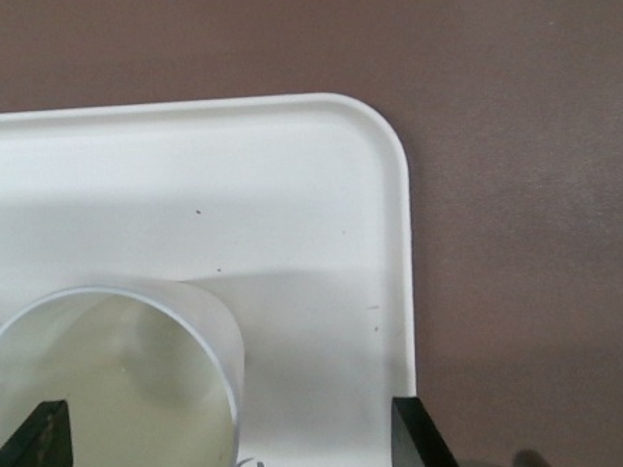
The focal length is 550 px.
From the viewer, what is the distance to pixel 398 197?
21.7cm

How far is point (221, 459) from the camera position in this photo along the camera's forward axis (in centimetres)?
16.4

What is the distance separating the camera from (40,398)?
0.574ft

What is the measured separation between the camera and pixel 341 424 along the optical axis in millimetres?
227

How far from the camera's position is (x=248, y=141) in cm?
22.3

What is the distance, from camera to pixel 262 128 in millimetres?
223

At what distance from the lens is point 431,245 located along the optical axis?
8.89 inches

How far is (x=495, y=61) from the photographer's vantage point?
0.729 feet

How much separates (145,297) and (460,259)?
0.430ft

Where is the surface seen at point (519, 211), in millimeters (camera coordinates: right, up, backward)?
(83, 9, -224)

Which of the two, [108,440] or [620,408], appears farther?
[620,408]

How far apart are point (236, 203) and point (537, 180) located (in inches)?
4.78

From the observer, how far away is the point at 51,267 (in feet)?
0.749

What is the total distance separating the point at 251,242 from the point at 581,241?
132mm

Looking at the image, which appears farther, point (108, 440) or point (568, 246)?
point (568, 246)

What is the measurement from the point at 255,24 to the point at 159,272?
0.367 feet

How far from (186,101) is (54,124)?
0.058 m

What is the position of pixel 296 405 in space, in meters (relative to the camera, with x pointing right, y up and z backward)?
(-0.007, -0.071, -0.227)

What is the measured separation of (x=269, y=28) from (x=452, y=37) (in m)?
0.075

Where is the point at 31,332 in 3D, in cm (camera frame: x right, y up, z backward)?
(-8.8, -3.1, -16.6)
